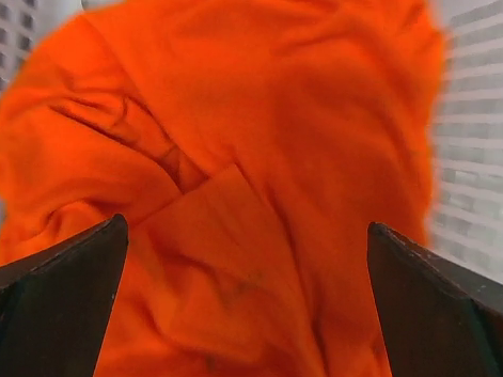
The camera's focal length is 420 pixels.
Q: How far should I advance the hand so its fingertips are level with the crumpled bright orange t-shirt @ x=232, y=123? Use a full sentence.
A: Measured along the approach axis, the fingertips are short of the crumpled bright orange t-shirt by 2.6 inches.
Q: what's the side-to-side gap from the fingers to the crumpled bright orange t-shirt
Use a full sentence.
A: With respect to the gripper tips, the lateral displacement of the crumpled bright orange t-shirt is 0.4 inches to the left.
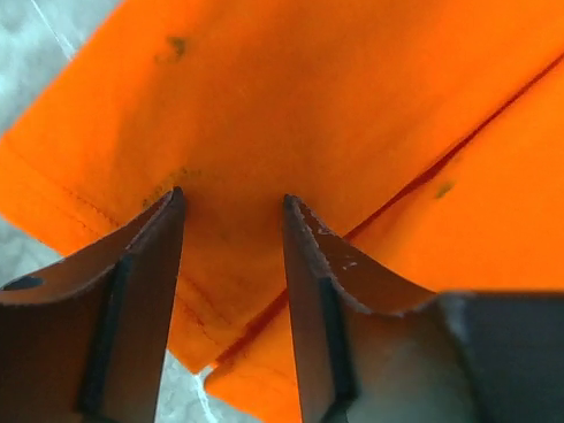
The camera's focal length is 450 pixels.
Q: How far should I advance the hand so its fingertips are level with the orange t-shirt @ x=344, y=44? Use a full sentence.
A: Measured along the approach axis, the fingertips are short of the orange t-shirt @ x=344, y=44 by 1.2 inches.
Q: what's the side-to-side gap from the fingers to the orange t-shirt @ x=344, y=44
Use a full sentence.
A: With respect to the gripper tips, the lateral displacement of the orange t-shirt @ x=344, y=44 is 1.3 inches to the right.
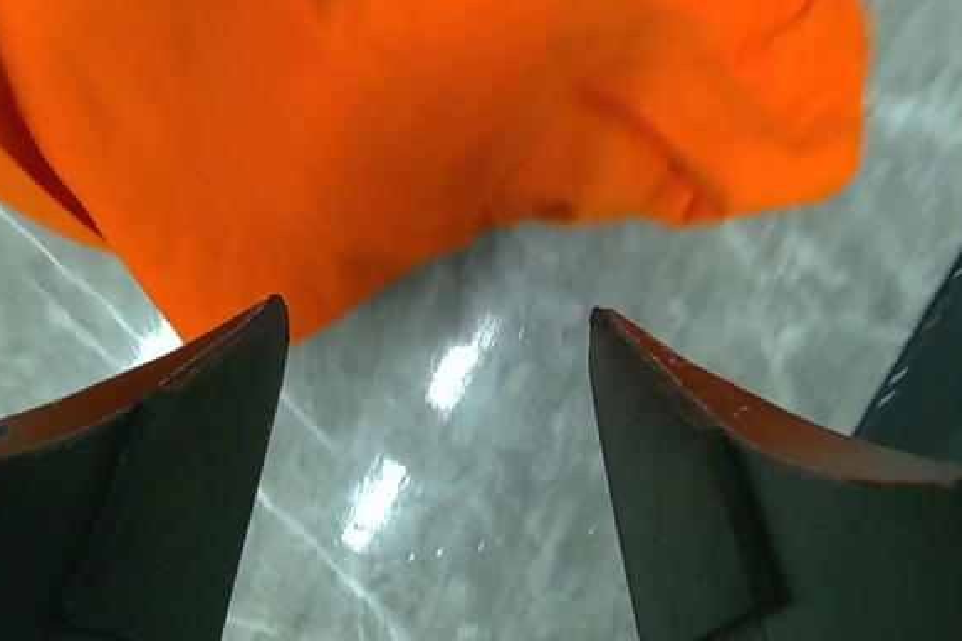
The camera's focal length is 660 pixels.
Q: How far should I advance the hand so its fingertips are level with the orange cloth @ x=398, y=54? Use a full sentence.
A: Measured along the approach axis, the fingertips are short of the orange cloth @ x=398, y=54 by 3.7 inches.
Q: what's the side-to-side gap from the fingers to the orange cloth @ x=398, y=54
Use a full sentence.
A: With respect to the gripper tips, the lateral displacement of the orange cloth @ x=398, y=54 is 0.6 inches to the left.
